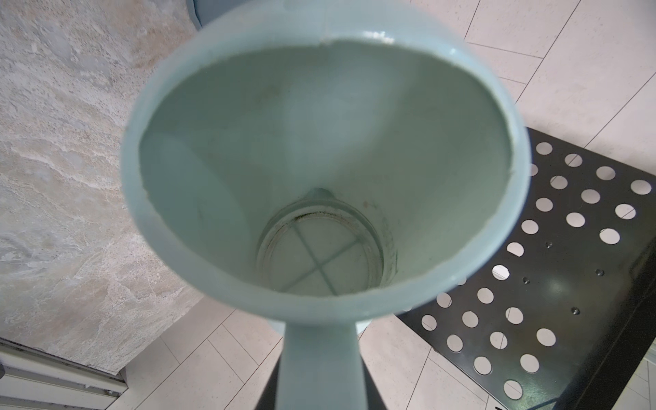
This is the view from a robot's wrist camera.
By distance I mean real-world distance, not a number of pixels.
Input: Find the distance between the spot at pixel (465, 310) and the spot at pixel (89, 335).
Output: 0.563 metres
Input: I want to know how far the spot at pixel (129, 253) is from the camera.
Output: 0.312 metres
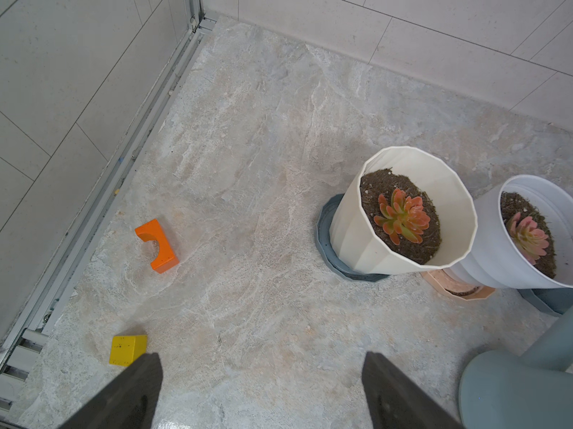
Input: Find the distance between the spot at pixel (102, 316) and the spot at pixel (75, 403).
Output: 0.088 metres
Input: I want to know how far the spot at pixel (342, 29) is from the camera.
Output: 0.524 metres
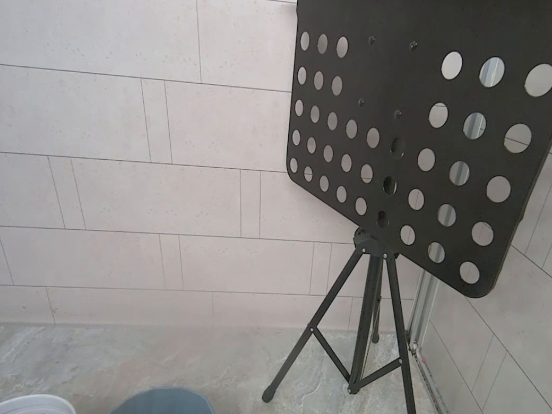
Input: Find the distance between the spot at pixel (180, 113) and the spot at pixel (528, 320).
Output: 0.624 metres
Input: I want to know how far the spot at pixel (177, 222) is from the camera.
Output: 0.721 metres
